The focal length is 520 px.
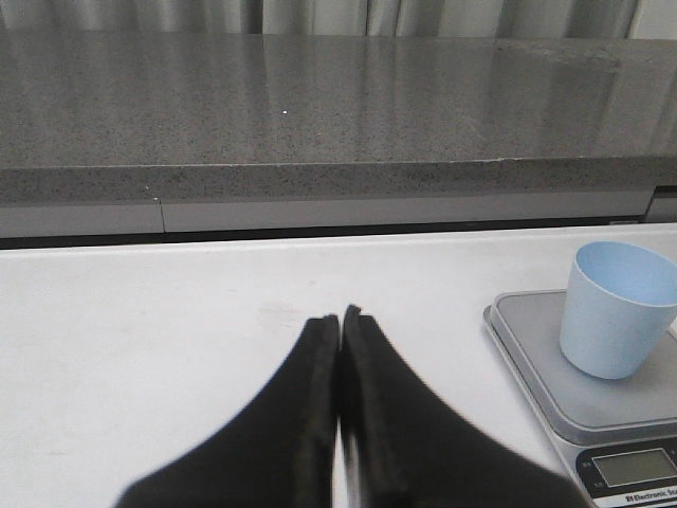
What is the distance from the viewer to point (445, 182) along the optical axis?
0.578 m

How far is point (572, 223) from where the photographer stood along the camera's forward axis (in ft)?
2.148

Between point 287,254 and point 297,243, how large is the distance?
0.023 m

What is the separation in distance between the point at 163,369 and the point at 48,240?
244mm

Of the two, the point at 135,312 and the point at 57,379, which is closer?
the point at 57,379

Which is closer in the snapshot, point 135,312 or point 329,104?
point 135,312

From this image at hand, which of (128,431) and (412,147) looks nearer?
(128,431)

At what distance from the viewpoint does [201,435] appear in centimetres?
37.6

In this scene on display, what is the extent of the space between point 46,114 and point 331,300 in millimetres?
419

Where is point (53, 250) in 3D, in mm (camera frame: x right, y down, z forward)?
(-306, 21, 560)

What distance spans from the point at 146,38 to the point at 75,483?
2.735 ft

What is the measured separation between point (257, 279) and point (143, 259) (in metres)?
0.128

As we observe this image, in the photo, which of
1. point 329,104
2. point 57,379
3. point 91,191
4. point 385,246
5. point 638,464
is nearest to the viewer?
point 638,464

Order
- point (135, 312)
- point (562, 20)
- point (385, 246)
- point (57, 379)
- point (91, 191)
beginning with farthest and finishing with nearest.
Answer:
point (562, 20) > point (385, 246) > point (91, 191) > point (135, 312) > point (57, 379)

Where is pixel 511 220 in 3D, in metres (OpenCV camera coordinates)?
(0.212, -0.012, 0.641)

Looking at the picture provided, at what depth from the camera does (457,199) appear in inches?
23.91

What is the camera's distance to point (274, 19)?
3.440 ft

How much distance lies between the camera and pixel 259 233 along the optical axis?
0.596 meters

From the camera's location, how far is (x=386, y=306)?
1.653ft

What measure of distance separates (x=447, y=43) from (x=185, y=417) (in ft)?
2.921

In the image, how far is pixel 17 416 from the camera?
0.384 m

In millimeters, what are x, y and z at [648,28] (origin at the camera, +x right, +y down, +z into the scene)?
(687, -450, 1160)

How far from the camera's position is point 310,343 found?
0.351 ft
